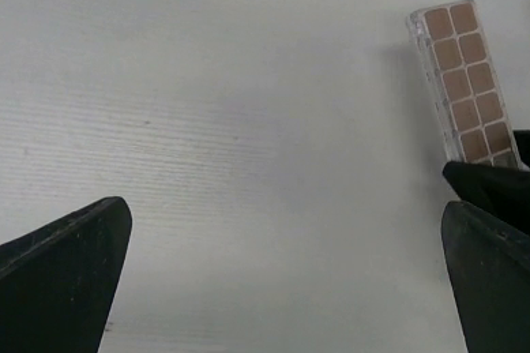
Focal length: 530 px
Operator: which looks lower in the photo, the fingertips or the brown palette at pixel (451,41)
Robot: the fingertips
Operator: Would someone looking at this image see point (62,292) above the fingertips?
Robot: no
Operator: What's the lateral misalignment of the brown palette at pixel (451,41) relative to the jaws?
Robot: right 4.1 in
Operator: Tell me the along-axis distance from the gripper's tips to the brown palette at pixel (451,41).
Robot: 8.0 in
